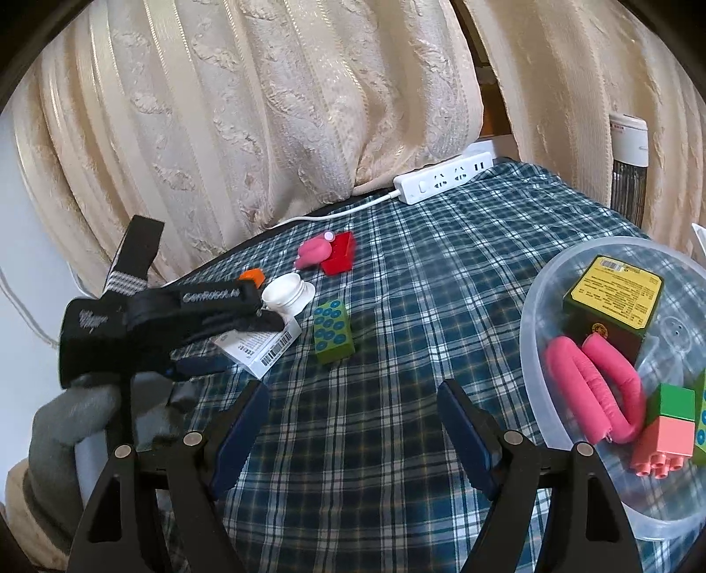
I'd like the distance from the camera to the point at (212, 155). Answer: About 420 millimeters from the camera.
please estimate depth for the point at (143, 295) Answer: About 111 millimeters from the camera.
Let me check the distance from the point at (560, 407) to the point at (143, 295). Answer: Best guess: 233 millimeters.
How much extra depth does the point at (513, 220) have over the point at (560, 407)? Answer: Something like 157 millimeters.
Which object, the point at (336, 252) or the point at (484, 467), has more distance to the camera? Answer: The point at (336, 252), I'd say.
